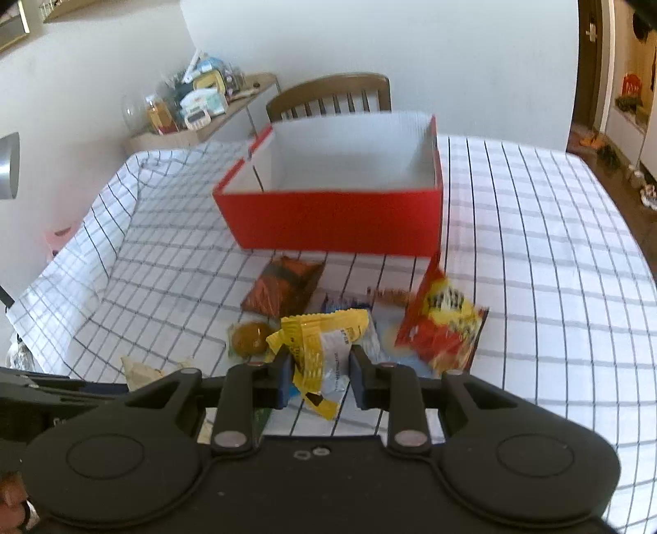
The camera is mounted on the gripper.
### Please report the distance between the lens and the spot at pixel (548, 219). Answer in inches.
14.2 inches

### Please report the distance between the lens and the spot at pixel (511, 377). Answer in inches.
9.8 inches

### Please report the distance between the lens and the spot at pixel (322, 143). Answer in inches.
19.2 inches

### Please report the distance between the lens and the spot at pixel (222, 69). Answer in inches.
39.2 inches

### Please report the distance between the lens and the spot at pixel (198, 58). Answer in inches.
38.6 inches

